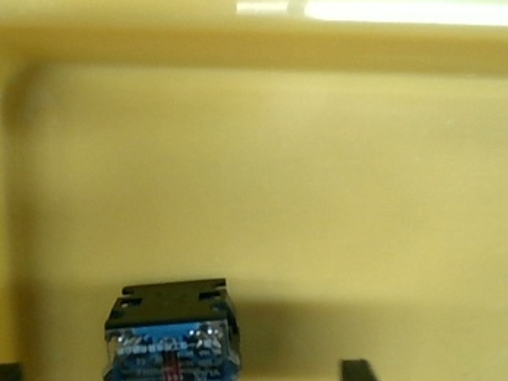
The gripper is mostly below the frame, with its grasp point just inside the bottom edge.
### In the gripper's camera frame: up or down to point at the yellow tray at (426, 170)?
up

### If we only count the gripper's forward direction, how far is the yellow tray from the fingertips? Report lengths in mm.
10 mm

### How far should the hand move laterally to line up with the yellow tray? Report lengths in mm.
right: 72 mm

